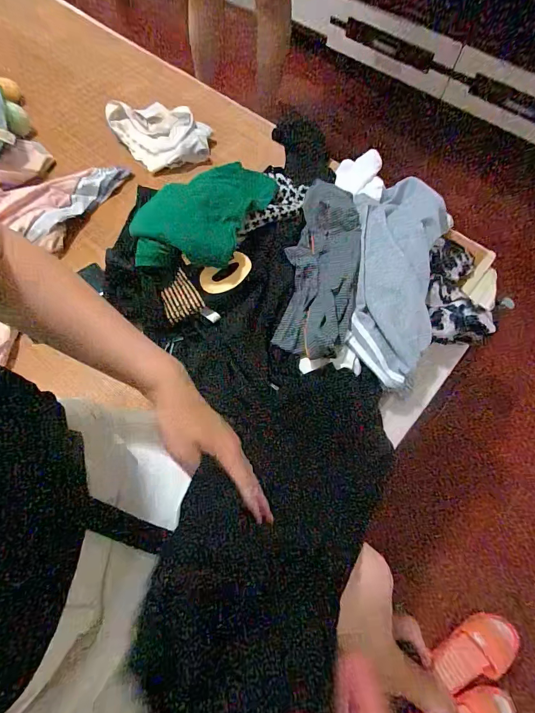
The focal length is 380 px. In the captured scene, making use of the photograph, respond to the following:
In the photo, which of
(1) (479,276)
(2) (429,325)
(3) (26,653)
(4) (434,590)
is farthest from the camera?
(4) (434,590)

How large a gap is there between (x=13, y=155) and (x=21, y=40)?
1.940 ft

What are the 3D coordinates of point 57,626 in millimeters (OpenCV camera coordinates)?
(-184, 236, 333)

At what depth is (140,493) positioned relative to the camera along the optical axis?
0.41 m

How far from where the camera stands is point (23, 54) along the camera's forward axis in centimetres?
101.5

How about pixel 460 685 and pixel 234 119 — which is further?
pixel 234 119

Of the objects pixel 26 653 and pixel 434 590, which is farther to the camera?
pixel 434 590

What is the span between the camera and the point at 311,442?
53.2 centimetres

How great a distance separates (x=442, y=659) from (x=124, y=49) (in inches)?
64.77

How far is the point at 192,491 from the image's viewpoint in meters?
0.35

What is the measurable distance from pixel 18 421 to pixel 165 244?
0.36 m

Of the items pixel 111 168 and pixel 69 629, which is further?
pixel 111 168

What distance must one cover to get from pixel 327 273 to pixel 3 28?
1254 mm

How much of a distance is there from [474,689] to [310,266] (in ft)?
3.02

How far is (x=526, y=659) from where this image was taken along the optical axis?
793 mm

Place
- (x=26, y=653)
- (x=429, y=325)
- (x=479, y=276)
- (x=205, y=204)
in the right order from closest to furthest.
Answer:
1. (x=26, y=653)
2. (x=429, y=325)
3. (x=205, y=204)
4. (x=479, y=276)

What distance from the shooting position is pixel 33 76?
100.1 cm

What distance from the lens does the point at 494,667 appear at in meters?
0.76

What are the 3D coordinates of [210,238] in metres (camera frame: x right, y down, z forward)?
(-0.091, -0.191, 0.605)

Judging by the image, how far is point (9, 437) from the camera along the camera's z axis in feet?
1.12

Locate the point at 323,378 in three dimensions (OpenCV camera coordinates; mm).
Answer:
(83, 32, 557)

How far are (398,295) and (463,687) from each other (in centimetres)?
81.0

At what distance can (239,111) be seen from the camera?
3.051ft
